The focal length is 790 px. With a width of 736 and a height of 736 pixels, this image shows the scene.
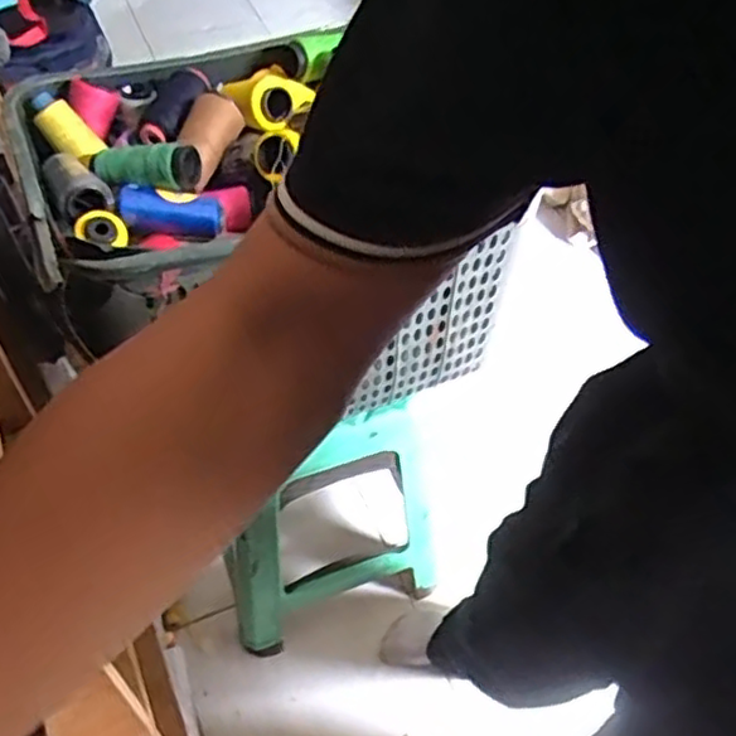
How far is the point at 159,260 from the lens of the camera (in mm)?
702

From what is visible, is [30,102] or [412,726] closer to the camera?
[30,102]

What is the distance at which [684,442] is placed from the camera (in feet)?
1.361

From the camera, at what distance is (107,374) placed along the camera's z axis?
268mm

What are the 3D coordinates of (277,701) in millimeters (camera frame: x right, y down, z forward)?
(-142, 526, 1239)

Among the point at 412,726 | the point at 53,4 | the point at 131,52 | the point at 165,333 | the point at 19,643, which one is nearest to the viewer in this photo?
the point at 19,643

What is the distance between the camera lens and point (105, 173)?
2.752ft

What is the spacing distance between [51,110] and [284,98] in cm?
26.0

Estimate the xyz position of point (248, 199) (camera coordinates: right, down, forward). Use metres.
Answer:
(-0.133, -0.188, 0.879)

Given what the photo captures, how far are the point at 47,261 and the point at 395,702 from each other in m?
0.895

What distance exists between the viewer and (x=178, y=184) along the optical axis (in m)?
0.832

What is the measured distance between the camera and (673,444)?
1.374 ft

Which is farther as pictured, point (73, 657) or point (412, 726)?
point (412, 726)

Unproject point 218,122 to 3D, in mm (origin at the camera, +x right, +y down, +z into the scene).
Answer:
(-169, -278, 889)

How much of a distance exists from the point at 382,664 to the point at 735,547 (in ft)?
3.160

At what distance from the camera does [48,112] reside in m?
0.854

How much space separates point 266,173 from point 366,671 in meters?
0.824

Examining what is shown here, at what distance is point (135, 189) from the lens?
0.818m

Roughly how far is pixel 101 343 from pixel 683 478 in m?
0.549

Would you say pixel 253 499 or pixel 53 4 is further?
pixel 53 4

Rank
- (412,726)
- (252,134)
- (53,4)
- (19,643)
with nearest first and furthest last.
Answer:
(19,643), (252,134), (412,726), (53,4)

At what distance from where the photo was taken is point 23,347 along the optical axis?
73.0 centimetres

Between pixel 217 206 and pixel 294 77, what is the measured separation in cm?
22.7
